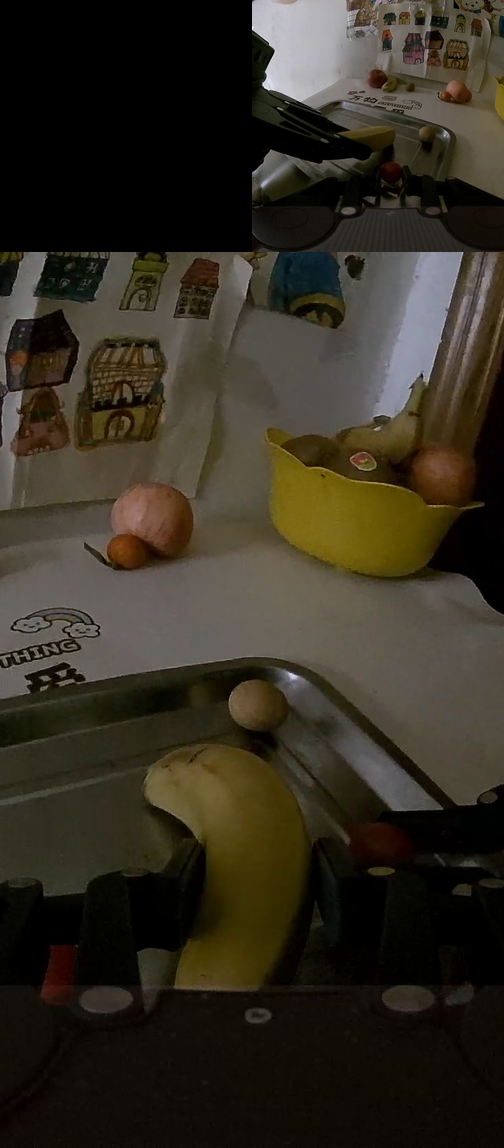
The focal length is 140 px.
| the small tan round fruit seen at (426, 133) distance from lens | 0.226 m |
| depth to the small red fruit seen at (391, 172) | 0.137 m |
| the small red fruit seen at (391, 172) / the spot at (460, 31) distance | 0.444 m |
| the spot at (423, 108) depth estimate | 0.343 m |
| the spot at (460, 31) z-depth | 0.311 m |
